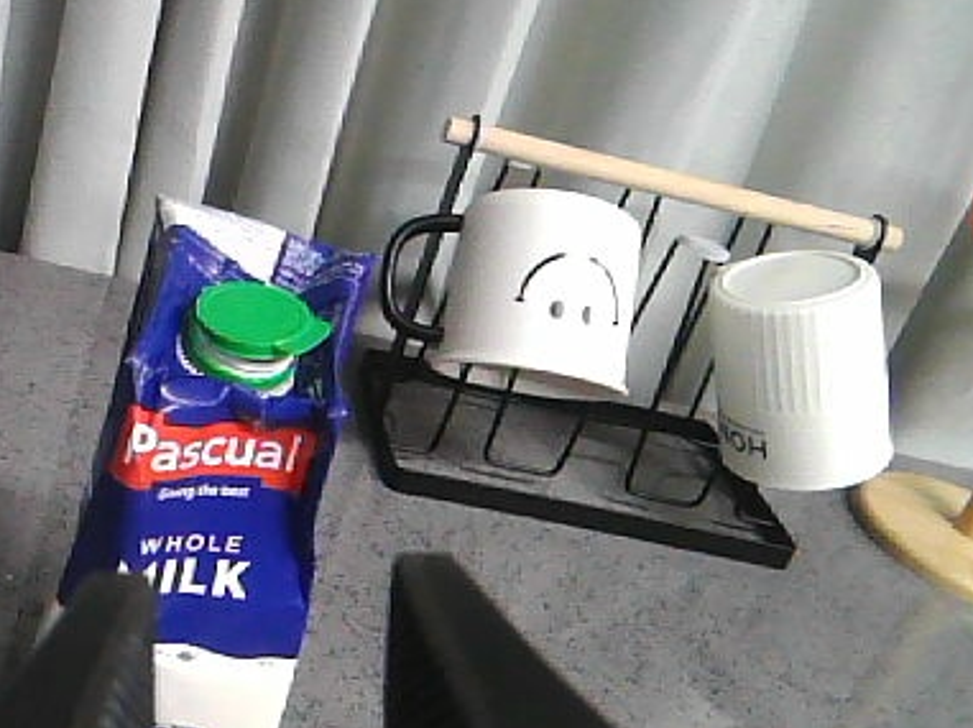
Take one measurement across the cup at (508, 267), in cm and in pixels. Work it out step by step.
Actual size: about 8.4 cm
Opposite edges: (498, 365), (517, 190)
Size in pixels = sqrt((517 - 498)^2 + (365 - 190)^2) = 176 px
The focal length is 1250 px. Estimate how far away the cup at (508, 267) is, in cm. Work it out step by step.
Depth = focal length * actual size / size in pixels = 1250 * 8.4 / 176 = 59.7 cm
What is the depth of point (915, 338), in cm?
83.6
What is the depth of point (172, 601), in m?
0.326
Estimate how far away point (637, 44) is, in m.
0.734
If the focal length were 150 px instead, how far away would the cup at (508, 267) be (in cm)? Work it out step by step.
Depth = focal length * actual size / size in pixels = 150 * 8.4 / 176 = 7.2 cm
